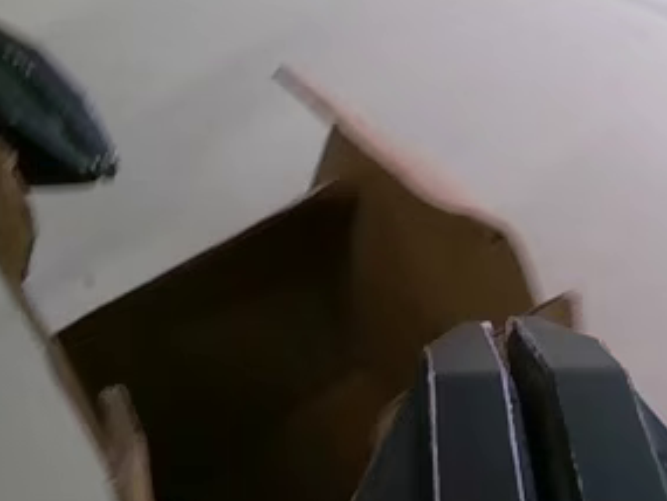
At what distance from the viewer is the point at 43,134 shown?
20.6 cm

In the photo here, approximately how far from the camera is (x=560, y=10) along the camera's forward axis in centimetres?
38.5

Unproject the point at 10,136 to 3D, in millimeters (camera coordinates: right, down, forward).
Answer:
(-67, -24, 205)

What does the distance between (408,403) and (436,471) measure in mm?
10

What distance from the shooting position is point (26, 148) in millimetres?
205

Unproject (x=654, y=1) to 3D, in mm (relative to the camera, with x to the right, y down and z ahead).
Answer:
(131, -101, 368)

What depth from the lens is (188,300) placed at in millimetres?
214

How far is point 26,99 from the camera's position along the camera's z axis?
0.211 metres

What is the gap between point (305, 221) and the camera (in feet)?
0.708

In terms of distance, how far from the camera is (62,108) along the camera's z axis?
8.45 inches

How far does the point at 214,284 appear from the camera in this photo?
8.45 inches

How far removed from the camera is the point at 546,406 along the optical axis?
74 mm

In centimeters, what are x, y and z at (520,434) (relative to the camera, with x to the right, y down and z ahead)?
(1.5, 1.4, 7.1)
